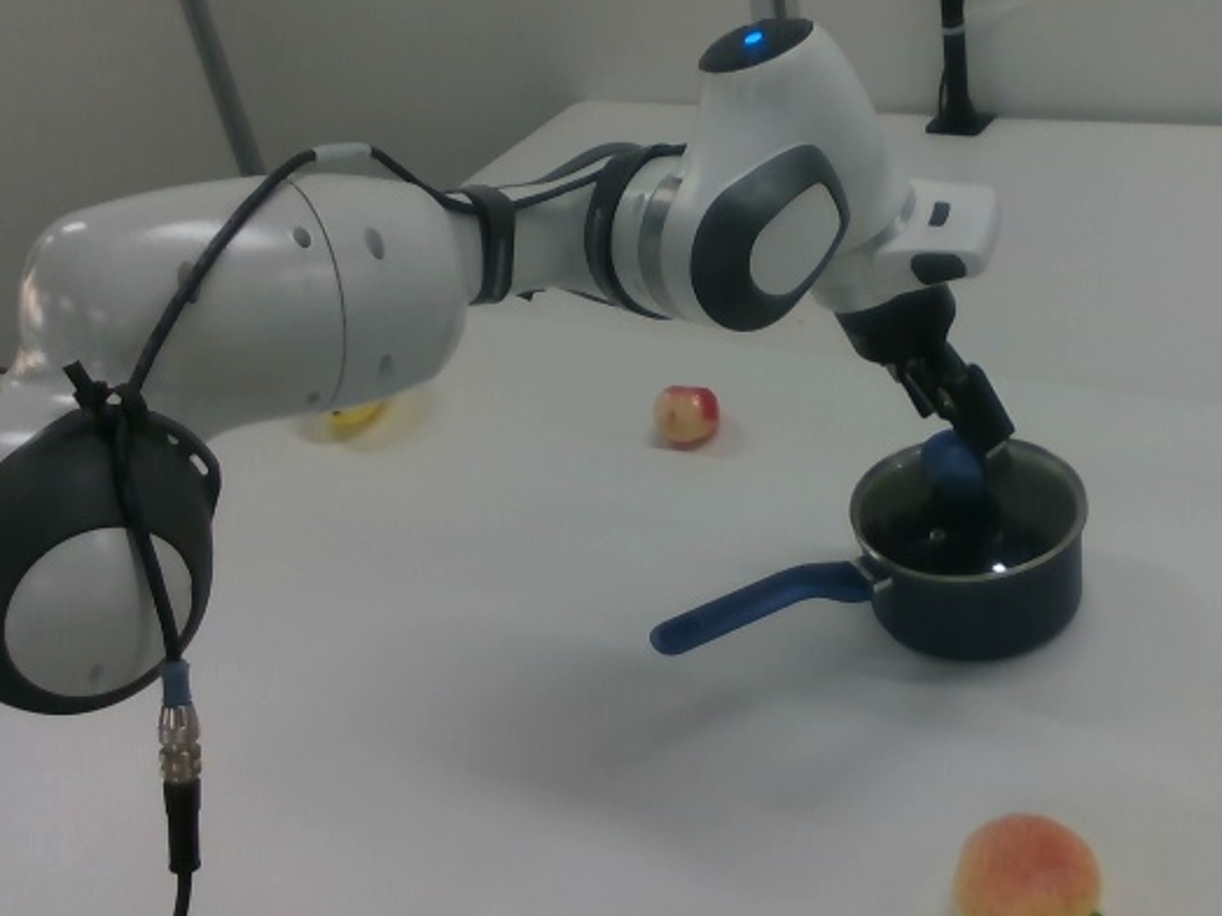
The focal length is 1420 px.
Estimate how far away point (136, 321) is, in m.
0.564
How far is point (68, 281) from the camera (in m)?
0.563
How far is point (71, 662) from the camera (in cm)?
51.8
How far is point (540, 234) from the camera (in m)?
0.821
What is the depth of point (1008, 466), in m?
0.961
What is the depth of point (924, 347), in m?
0.909
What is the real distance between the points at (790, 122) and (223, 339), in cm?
34.1
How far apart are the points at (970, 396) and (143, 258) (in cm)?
51.0
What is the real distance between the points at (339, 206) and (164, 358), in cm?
10.1
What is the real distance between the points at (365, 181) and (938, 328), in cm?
39.6
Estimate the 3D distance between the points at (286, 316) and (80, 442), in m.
0.099
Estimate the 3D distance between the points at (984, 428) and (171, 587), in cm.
54.6
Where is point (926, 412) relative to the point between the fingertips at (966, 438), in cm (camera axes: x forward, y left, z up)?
3.1, 2.4, 1.8
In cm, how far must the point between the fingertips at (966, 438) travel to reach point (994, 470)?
5.2
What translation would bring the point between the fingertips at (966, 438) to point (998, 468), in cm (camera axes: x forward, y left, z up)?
-5.3, -1.4, -2.0
